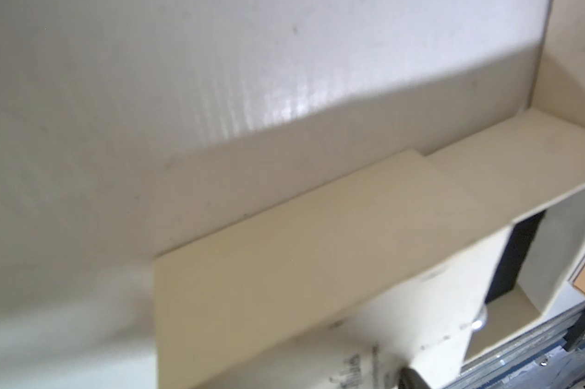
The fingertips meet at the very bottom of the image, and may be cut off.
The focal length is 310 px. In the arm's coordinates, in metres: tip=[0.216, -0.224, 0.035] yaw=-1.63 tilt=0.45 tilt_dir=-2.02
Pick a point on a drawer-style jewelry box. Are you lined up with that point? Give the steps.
Drawer-style jewelry box: at (292, 268)
Going straight down, the gripper lands at: (300, 382)
Offset right in the picture ≈ -0.001 m
Offset up in the picture ≈ 0.047 m
Picture right, in the arm's axes = (cos(yaw), sin(yaw)) = (cos(-1.63), sin(-1.63)) = (-0.059, -0.998)
Picture up, in the arm's axes = (-sin(yaw), cos(yaw)) = (0.998, -0.059)
Move = offset right × picture right + offset up × picture up = -0.001 × (-0.059, -0.998) + 0.047 × (0.998, -0.059) = (0.047, -0.002) m
Goal = tip + move = (0.216, -0.224) + (0.047, -0.002) = (0.263, -0.226) m
Distance to move = √(0.047² + (-0.002)²) = 0.047 m
Lined up (within 0.02 m)? 0.047 ≥ 0.02, so no
